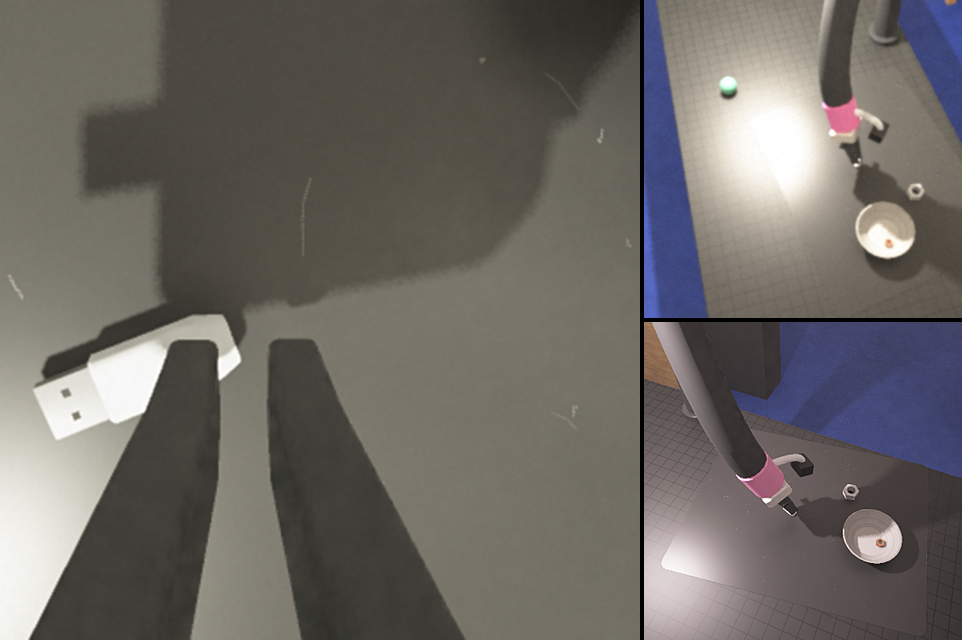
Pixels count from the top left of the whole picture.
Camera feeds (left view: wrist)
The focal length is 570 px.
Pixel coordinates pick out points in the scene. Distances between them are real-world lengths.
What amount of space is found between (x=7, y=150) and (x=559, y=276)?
13.3cm

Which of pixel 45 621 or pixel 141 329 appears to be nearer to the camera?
pixel 45 621

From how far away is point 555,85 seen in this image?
0.146 meters

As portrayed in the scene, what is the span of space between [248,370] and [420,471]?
0.054 m

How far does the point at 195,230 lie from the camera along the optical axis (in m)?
0.122

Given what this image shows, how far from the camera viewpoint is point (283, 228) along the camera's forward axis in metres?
0.128

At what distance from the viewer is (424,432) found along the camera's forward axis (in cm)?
15.0

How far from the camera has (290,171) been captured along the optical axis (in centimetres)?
12.7

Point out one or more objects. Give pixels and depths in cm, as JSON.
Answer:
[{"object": "plug", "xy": [125, 376], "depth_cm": 11.3}]

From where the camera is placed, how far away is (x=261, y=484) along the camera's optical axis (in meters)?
0.137

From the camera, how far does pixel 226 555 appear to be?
0.137 meters

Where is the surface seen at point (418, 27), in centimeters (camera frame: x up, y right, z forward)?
(6.5, 2.1, 13.1)

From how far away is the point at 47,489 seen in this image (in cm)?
12.0

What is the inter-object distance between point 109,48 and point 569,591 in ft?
0.607

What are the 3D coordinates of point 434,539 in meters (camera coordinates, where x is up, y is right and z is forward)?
(-0.058, 0.029, 0.156)

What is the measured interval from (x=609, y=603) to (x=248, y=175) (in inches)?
6.38
